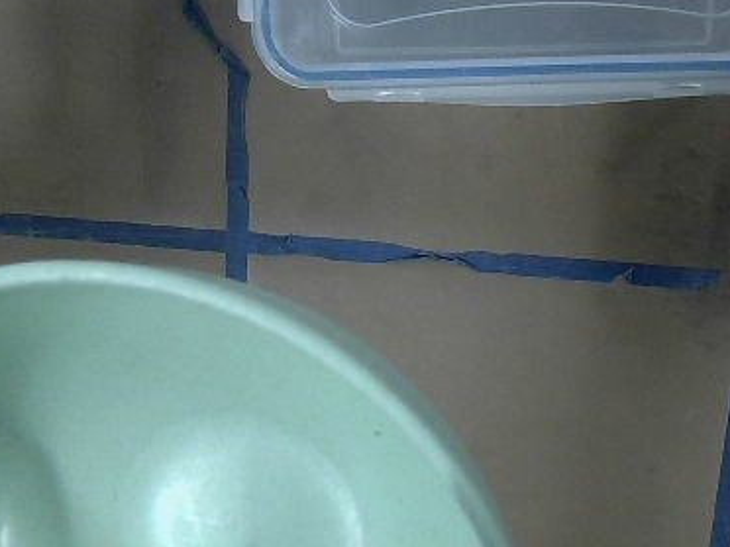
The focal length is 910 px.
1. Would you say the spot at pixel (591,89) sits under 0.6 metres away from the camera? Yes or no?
Yes.
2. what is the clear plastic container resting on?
a brown surface marked with tape
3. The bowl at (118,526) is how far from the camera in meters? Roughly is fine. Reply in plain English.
0.20 metres, roughly.
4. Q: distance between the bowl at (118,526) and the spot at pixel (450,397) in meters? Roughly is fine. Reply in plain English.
It comes to 0.23 metres.
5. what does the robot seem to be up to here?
it might be about to handle the containers on the taped surface, but nothing is being gripped in view.
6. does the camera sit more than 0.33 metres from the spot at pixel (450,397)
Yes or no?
Yes.
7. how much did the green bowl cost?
i can't tell its price from a photo.
